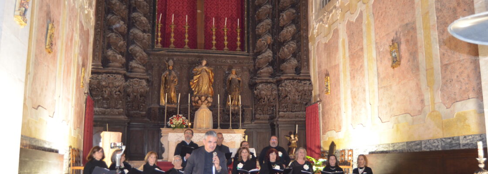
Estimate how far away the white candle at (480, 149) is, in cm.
754.7
